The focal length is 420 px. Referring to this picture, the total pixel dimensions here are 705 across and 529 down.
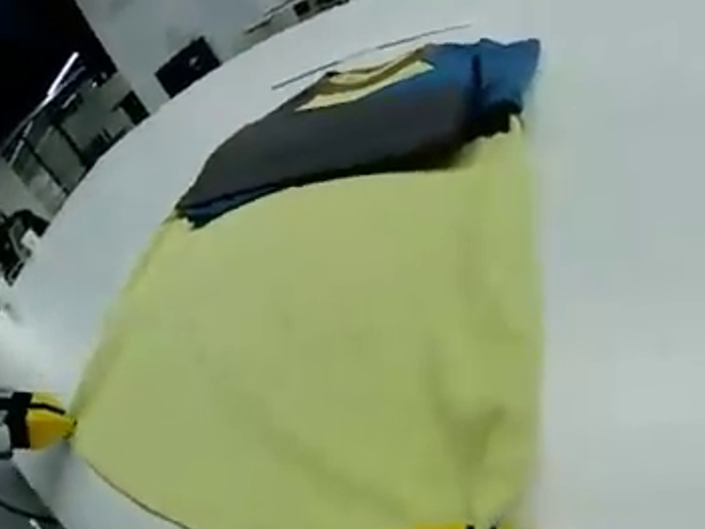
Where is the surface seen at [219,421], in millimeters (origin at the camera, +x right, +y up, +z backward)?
(-69, -73, -193)

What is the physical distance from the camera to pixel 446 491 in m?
0.117

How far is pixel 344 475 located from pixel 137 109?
3719 millimetres

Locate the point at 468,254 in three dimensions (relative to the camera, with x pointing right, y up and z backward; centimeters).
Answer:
(5.0, 0.5, -18.0)

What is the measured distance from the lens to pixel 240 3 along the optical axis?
2538 millimetres

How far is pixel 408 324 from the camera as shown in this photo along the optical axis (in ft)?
0.565

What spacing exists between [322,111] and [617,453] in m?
0.364

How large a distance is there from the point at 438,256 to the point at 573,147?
0.099 meters

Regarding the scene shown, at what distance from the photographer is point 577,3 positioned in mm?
377

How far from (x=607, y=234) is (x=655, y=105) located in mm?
122

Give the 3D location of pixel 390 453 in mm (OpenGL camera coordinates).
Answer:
(11, -66, -139)

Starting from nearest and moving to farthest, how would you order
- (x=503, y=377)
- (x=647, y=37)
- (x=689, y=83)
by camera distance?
(x=503, y=377) < (x=689, y=83) < (x=647, y=37)

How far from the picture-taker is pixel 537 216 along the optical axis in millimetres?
179

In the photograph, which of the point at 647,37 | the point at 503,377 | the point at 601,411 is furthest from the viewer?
the point at 647,37

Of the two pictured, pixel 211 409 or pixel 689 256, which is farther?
pixel 211 409

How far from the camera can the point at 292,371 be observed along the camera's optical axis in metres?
0.188

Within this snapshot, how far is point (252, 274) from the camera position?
0.258 metres

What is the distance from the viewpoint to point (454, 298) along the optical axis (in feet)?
0.553

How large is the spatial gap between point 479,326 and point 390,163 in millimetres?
142

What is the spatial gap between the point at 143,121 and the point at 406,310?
1.695 m

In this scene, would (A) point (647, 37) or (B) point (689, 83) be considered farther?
(A) point (647, 37)

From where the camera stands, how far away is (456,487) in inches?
4.58

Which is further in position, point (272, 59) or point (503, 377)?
point (272, 59)
